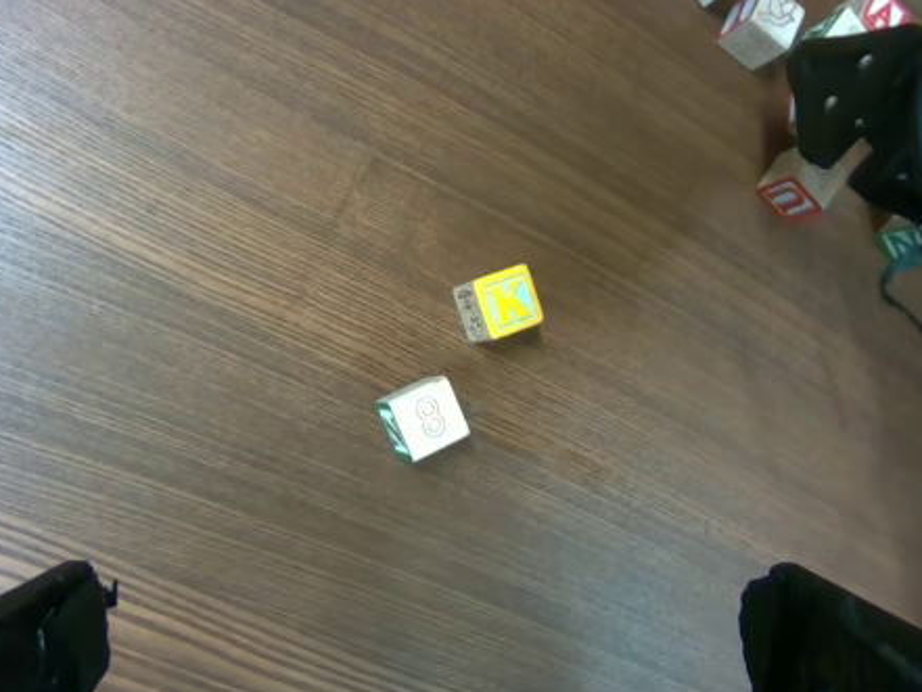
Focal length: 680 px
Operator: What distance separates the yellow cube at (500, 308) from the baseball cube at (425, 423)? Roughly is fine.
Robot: 65 millimetres
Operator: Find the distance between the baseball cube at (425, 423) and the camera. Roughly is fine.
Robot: 306 millimetres
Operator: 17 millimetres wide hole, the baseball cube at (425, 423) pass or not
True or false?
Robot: False
